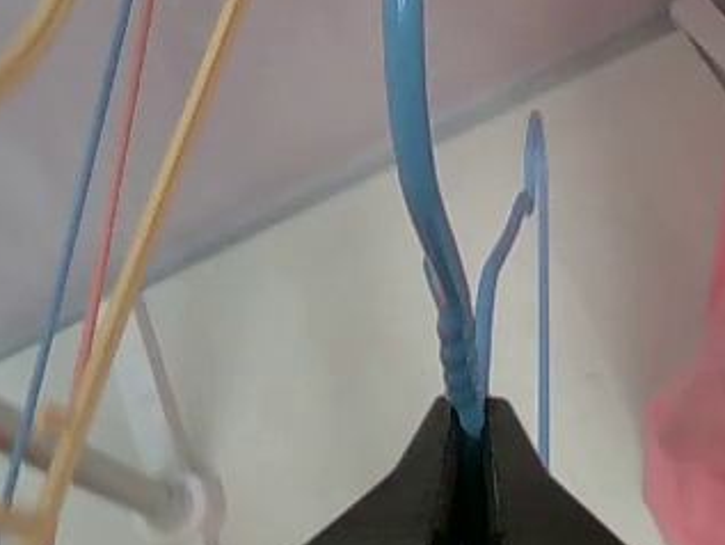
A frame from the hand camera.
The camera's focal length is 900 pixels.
The camera is separated from pixel column 614, row 37 by 70 cm.
The camera sees pixel column 643, row 532 at a depth of 53 cm.
As for pixel column 197, row 539 and pixel column 5, row 317, the farther away is pixel column 5, row 317.
